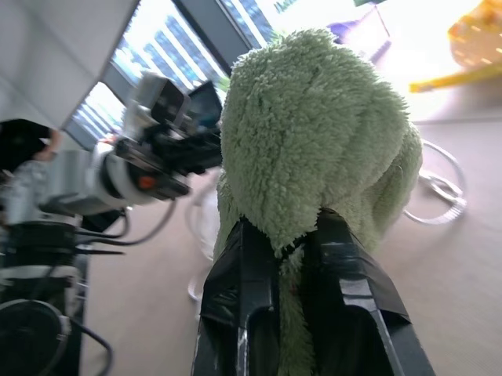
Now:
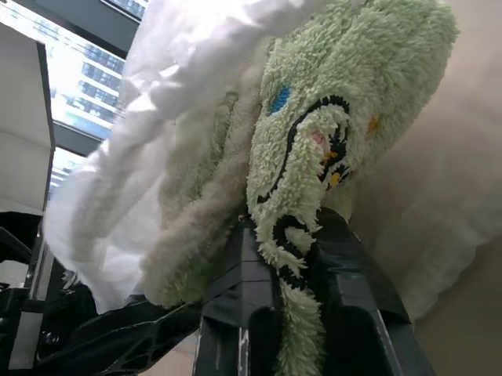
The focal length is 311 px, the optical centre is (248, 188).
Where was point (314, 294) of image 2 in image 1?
on the gripper
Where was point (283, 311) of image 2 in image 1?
on the gripper
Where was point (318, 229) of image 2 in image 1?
on the gripper
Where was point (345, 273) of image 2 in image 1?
on the gripper
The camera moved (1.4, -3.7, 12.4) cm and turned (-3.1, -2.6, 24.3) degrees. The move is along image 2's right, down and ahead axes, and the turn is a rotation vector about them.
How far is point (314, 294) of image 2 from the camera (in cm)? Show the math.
Same point in image 1: it moves with the camera, so can't triangulate
Estimated depth ≈ 6.0 cm
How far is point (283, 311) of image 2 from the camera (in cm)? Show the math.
Same point in image 1: it moves with the camera, so can't triangulate
Estimated depth ≈ 6.0 cm
